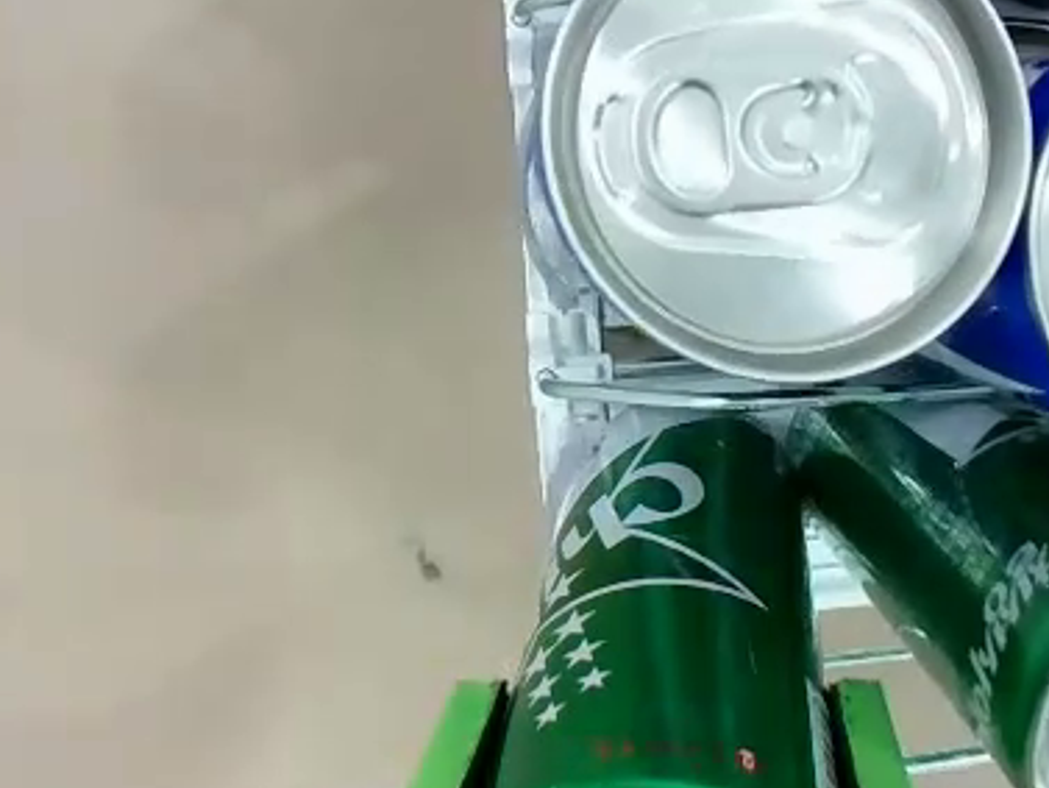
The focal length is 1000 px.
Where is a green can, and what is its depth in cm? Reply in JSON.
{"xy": [655, 708], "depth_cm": 11.3}
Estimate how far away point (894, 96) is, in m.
0.096
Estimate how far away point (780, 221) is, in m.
0.100
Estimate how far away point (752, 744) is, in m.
0.110
